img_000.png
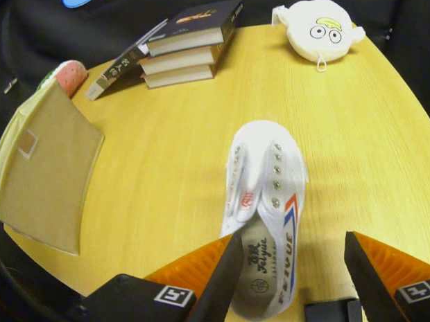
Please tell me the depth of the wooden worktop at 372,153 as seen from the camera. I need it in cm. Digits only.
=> 24
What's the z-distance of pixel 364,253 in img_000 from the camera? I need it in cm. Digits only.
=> 10
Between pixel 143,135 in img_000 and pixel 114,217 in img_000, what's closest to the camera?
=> pixel 114,217 in img_000
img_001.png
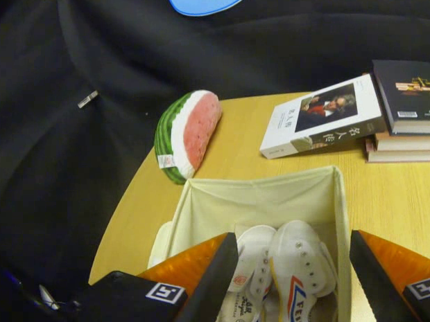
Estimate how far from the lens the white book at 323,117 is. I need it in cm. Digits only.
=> 40
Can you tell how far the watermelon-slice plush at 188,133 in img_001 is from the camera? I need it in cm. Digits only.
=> 54
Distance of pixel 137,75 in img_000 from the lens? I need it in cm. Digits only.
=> 58
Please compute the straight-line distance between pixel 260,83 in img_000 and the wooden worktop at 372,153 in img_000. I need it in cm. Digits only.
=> 25
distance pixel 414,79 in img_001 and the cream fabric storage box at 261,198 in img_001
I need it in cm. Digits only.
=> 44
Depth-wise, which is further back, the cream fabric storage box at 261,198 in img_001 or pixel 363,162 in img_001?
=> pixel 363,162 in img_001
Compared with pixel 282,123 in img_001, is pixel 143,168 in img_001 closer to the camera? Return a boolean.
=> false
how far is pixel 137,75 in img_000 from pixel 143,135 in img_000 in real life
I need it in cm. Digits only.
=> 29
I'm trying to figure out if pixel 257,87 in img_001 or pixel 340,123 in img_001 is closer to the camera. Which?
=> pixel 340,123 in img_001
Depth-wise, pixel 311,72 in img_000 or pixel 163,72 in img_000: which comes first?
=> pixel 311,72 in img_000
